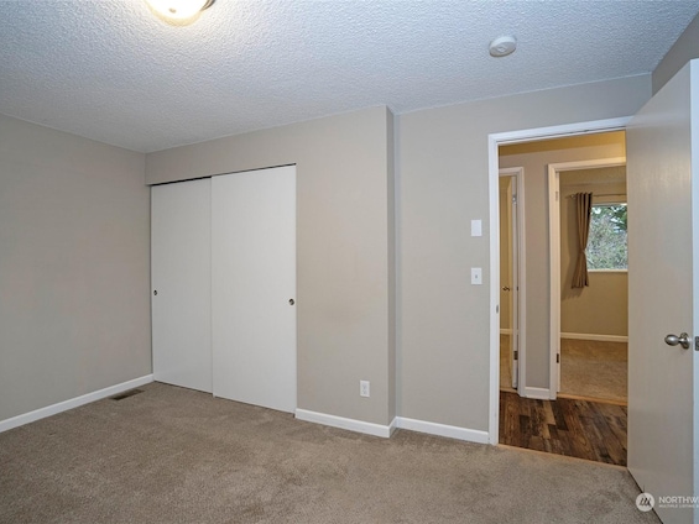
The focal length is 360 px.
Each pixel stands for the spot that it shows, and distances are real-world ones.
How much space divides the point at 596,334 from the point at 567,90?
5.06 meters

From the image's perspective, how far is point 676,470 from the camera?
1684mm

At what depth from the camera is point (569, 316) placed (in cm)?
618

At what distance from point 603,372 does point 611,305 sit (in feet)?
7.23

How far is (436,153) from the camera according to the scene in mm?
2673

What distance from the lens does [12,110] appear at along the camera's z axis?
2.54 m

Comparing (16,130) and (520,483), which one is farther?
(16,130)

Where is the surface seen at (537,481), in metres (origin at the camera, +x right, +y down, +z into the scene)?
(1.07, 1.25, 2.12)

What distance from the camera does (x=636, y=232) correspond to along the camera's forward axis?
2.09 metres

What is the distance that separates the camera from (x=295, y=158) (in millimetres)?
2922

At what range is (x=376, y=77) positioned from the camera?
7.21 ft

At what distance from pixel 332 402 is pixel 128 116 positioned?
2.72 meters

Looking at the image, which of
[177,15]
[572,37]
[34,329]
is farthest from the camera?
[34,329]

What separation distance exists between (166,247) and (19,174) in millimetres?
1302

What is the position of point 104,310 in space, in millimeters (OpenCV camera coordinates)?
(-2325, 463, 3309)

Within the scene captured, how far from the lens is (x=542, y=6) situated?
5.33ft

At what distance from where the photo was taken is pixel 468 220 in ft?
8.48

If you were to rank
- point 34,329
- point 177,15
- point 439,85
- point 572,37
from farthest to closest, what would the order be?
point 34,329 > point 439,85 > point 572,37 > point 177,15

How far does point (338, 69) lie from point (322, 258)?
1.32 metres

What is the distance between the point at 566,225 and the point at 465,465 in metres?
5.06

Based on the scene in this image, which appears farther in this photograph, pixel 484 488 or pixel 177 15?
pixel 484 488

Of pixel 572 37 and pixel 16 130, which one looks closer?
pixel 572 37

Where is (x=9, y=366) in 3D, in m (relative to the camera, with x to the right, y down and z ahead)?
(-2.60, 0.80, 2.63)
